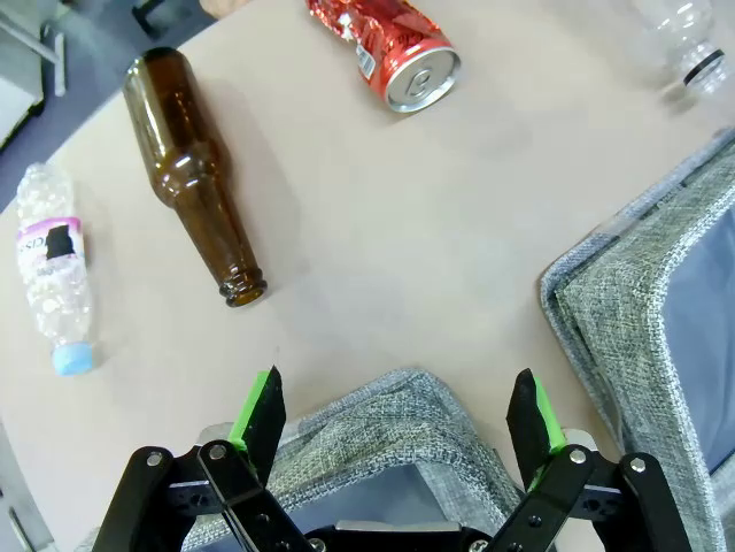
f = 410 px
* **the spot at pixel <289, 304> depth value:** 22.5 cm
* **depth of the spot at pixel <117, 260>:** 24.5 cm
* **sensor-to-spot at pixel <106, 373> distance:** 23.9 cm
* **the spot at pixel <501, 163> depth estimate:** 21.4 cm
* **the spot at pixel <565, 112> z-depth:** 21.1 cm
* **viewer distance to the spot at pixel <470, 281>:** 21.6 cm
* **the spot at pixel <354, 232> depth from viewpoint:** 22.3 cm
